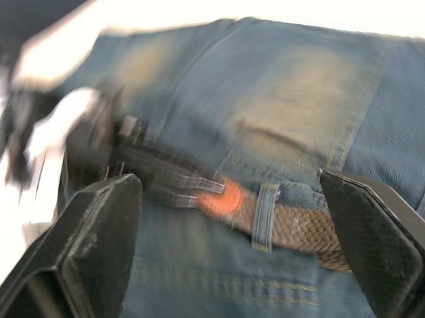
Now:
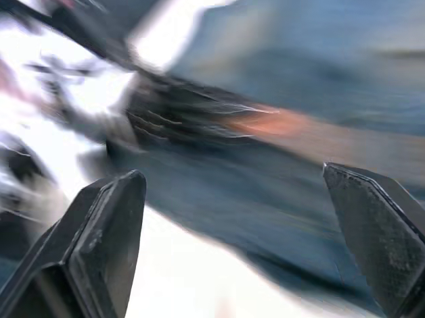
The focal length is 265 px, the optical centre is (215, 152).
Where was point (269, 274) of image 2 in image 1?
hidden
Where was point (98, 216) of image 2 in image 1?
on the gripper
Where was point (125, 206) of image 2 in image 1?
on the gripper
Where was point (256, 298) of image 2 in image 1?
hidden
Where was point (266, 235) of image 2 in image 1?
hidden
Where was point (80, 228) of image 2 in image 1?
on the gripper
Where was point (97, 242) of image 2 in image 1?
on the gripper
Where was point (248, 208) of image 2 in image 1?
hidden
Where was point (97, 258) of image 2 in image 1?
on the gripper
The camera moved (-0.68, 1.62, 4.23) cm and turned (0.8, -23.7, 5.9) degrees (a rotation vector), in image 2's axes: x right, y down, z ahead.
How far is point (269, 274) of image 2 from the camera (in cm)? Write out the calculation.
Same point in image 1: hidden, so can't triangulate
Depth ~ 18.3 cm
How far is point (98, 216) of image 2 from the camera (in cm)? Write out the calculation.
Same point in image 1: it moves with the camera, so can't triangulate
Depth ~ 6.4 cm
